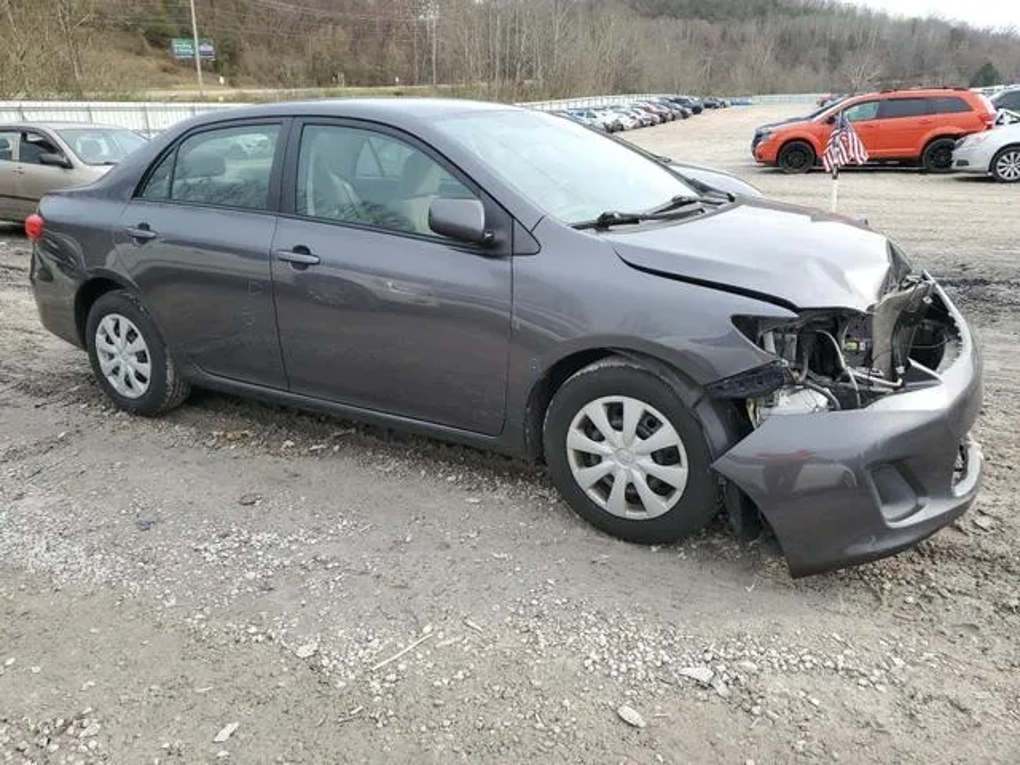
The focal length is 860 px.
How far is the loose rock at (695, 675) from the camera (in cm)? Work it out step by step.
Edges: (681, 668), (712, 683)
Physical size ≈ 10.4 cm
Apparent size = sqrt((712 - 681)^2 + (683 - 668)^2) = 34 px
Distance = focal length * physical size / apparent size = 860 * 10.4 / 34 = 263.1 cm
